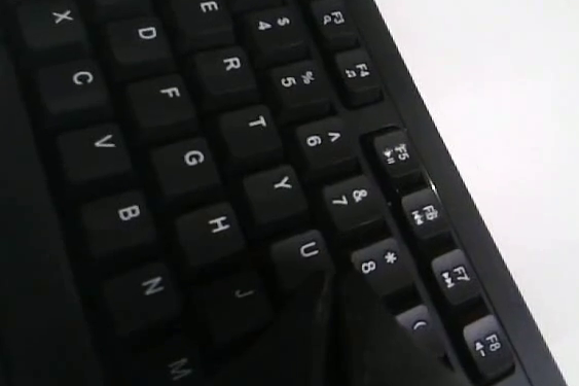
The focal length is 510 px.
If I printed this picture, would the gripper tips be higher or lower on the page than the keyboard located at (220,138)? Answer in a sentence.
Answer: The gripper tips are lower in the picture.
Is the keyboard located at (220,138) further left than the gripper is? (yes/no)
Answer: yes
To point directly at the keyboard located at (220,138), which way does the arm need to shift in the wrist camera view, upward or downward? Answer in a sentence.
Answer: To face the keyboard located at (220,138) head-on, the arm should shift in its camera frame up.
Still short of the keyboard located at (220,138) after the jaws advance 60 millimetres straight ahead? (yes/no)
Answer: no
